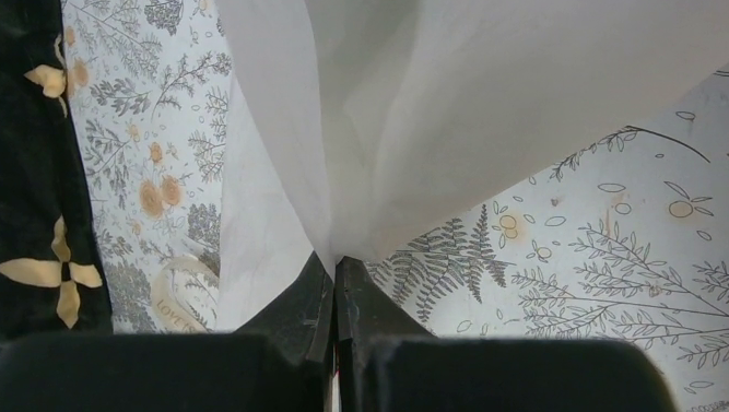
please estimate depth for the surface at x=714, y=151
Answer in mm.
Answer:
203
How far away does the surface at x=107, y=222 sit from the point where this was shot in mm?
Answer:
530
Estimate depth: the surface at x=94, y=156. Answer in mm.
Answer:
508
